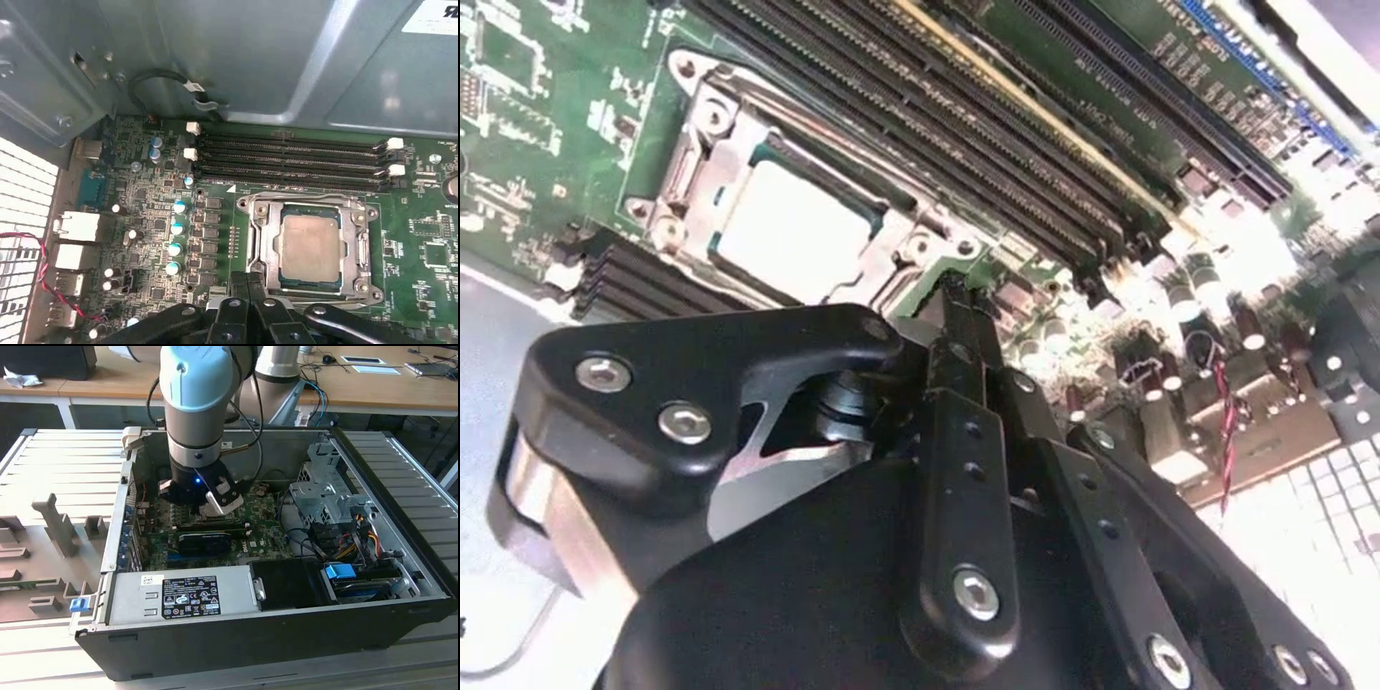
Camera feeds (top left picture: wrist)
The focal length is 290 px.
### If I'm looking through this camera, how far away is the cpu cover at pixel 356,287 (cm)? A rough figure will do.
Its depth is about 19 cm.

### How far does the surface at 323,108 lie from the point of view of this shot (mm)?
Approximately 195 mm.

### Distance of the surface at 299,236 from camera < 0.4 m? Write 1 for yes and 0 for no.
1

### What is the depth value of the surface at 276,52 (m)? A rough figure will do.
Depth: 0.15 m.

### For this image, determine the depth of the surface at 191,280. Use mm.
The camera is 192 mm from the surface at 191,280.

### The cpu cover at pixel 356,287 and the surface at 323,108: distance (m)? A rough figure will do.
I'd say 0.12 m.

